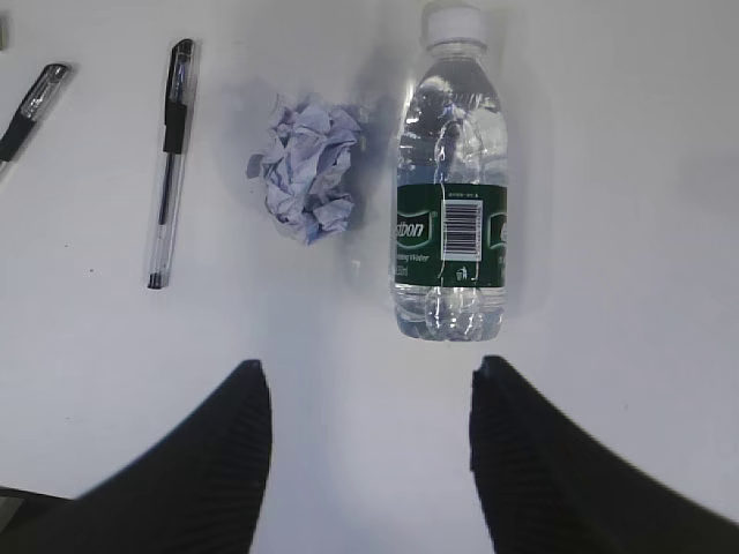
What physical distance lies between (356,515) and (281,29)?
11.94 inches

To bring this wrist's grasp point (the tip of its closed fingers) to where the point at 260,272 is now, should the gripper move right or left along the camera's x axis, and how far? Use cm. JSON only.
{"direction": "left", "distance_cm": 6.8}

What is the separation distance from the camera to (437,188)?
29.2cm

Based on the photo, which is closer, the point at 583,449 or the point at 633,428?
the point at 583,449

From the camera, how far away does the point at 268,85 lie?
1.144 ft

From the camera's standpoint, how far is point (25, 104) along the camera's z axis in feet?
1.13

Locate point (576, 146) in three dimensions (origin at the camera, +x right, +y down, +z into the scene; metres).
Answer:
(0.124, -0.066, 0.345)

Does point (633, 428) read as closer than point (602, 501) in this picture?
No

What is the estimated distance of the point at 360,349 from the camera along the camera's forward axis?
13.86 inches

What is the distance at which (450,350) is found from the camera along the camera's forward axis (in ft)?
1.15

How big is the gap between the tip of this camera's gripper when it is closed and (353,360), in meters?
0.23

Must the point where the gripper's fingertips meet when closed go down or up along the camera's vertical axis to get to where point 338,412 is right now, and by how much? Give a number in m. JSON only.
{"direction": "down", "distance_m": 0.073}

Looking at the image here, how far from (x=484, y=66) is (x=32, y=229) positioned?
0.29 m

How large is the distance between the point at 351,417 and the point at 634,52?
0.28 m

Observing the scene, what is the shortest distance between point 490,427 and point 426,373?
25.3 centimetres

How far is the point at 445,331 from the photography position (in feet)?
0.97

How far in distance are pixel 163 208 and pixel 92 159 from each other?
0.05 meters

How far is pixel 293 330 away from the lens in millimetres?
353

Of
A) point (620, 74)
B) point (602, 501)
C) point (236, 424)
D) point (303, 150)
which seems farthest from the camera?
point (620, 74)

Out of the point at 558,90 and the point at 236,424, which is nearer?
the point at 236,424

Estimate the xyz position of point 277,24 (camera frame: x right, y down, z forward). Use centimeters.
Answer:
(-5.7, -14.1, 34.7)

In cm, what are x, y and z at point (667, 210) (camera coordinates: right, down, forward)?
(17.9, -2.7, 34.5)

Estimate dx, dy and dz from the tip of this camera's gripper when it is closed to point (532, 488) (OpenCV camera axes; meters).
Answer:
(0.024, 0.008, -0.039)

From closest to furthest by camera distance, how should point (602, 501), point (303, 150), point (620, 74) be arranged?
point (602, 501)
point (303, 150)
point (620, 74)

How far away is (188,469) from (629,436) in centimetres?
33.8

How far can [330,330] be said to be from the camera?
1.156 feet

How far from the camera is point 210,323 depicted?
354 millimetres
